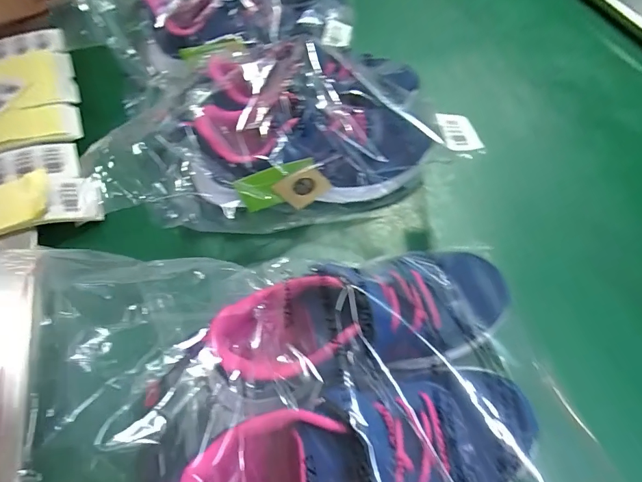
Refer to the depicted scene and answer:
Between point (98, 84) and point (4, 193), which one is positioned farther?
point (98, 84)

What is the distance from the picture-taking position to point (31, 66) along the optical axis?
467 millimetres

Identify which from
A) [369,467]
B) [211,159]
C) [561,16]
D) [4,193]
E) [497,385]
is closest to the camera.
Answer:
[369,467]

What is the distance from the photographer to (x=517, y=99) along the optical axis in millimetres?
467

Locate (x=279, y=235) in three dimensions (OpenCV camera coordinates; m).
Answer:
(-0.041, -0.005, 0.378)

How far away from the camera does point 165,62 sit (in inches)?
18.99

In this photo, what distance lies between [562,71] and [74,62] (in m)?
0.628

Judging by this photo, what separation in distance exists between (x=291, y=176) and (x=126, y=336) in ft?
0.654

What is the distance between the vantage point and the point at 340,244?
1.248 ft

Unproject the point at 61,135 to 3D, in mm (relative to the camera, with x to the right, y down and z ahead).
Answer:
(-280, -113, 412)

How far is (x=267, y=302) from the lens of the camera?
10.89 inches

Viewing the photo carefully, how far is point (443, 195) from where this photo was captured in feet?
1.339

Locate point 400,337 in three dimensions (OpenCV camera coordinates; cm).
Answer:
(5.5, 6.7, 26.3)

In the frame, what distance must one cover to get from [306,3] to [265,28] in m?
0.060

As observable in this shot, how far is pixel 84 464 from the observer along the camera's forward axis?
0.592 feet

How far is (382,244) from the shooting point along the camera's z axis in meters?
0.379

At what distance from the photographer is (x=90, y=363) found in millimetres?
193

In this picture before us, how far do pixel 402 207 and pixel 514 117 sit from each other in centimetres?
19.4

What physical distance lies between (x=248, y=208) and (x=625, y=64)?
0.529 meters

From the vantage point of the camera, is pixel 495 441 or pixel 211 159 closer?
pixel 495 441

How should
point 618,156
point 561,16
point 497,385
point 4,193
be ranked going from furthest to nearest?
point 561,16
point 618,156
point 4,193
point 497,385

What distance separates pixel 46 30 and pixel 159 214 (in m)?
0.389

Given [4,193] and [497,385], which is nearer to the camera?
[497,385]
